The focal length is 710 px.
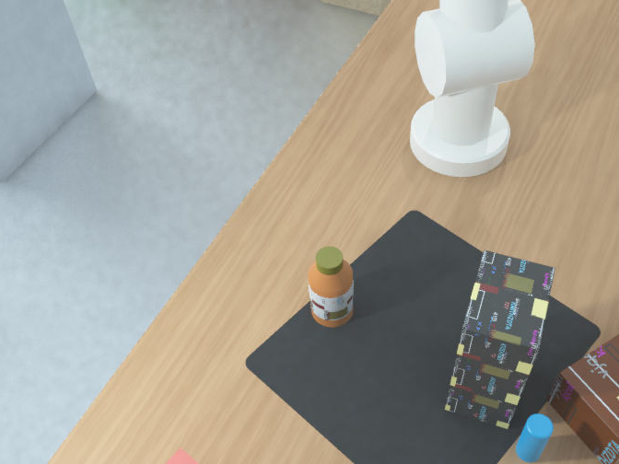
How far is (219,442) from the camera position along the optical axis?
757mm

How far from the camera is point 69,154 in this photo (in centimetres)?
238.2

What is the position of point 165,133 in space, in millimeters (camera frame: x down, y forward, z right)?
(-337, 2420, -490)

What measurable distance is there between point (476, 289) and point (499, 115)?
1.375 feet

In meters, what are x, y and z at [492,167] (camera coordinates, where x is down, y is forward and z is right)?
(-0.089, 0.970, 0.251)

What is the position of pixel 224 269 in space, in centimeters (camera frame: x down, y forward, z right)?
(4.7, 89.9, -10.8)

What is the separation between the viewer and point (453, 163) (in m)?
0.951

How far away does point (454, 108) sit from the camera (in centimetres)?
91.6

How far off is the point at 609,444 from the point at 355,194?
1.453ft

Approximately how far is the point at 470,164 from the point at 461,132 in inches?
1.76

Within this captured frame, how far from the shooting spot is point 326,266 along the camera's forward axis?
76.3 cm

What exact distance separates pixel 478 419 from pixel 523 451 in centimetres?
5.9

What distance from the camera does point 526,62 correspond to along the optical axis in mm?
854

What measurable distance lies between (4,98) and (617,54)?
180.0 cm

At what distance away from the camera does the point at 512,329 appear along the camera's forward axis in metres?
0.627

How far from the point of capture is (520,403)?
764 mm

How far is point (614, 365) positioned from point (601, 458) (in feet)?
0.316

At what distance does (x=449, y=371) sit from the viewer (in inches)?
31.20
